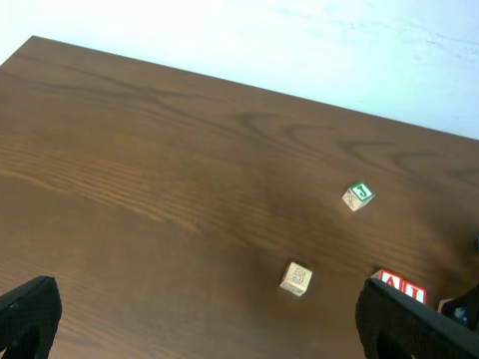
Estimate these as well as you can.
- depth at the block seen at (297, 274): 17 inches
